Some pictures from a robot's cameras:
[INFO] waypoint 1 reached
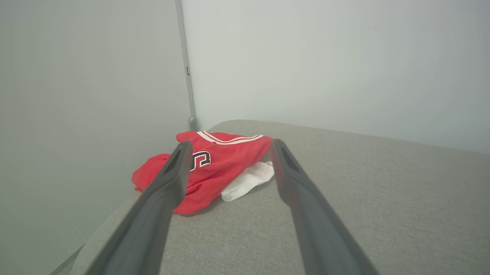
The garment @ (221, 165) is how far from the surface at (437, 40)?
66.9 centimeters
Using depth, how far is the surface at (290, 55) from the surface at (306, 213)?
68.2 centimeters
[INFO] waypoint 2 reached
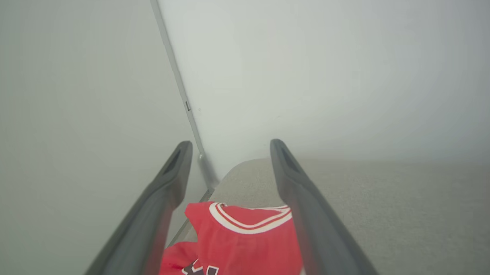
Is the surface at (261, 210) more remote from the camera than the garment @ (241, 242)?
yes
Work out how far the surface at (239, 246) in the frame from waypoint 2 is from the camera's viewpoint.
24.4 centimeters
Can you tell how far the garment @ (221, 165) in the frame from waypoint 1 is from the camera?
29.6 centimeters
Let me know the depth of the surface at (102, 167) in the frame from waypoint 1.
55.1 centimeters
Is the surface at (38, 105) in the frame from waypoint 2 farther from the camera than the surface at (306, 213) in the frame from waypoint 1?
yes
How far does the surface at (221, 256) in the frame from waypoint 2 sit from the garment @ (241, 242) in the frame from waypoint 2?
2.9 centimeters
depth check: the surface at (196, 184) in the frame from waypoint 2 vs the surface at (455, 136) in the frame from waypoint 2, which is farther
the surface at (196, 184) in the frame from waypoint 2
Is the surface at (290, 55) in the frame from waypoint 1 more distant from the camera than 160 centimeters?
no
